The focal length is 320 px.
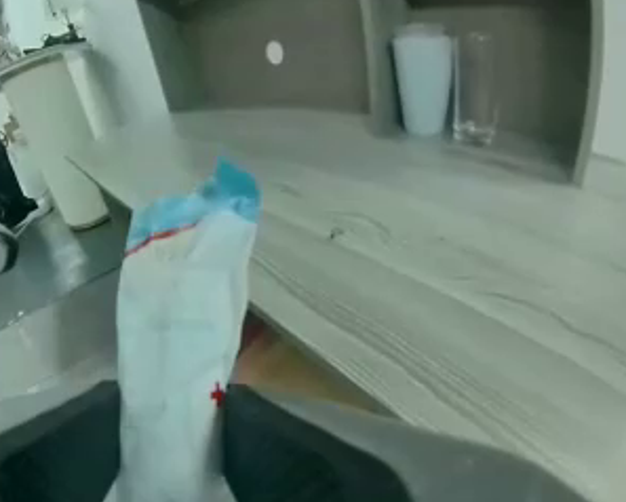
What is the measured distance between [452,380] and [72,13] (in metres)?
1.820

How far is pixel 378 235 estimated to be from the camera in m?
0.278

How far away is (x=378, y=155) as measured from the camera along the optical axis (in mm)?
410

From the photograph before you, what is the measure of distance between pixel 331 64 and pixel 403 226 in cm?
42.4

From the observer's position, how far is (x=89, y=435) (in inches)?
2.83

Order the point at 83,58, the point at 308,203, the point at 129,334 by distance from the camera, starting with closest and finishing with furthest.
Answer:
the point at 129,334
the point at 308,203
the point at 83,58

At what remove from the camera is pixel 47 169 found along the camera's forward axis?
94.3 centimetres

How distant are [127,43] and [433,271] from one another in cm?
129.3

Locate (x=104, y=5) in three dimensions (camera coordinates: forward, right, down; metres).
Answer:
(0.874, -0.746, -1.020)

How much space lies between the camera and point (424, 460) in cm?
6.4

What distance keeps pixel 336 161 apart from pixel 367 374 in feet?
0.936

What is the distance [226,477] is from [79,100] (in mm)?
1399

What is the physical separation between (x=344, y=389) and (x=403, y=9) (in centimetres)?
48.9

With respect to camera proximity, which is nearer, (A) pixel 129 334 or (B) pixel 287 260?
(A) pixel 129 334

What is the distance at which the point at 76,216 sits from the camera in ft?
3.541

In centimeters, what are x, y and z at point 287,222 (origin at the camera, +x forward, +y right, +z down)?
(29.9, -2.2, -2.6)

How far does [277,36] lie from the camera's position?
0.595 m

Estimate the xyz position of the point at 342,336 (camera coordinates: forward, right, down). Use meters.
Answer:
(0.201, 0.019, 0.051)

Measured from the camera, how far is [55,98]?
2.720 ft

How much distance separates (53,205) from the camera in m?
1.330

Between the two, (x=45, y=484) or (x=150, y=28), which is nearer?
(x=45, y=484)

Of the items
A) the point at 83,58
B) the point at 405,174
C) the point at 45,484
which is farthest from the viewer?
the point at 83,58

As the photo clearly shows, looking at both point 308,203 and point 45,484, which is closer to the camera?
point 45,484
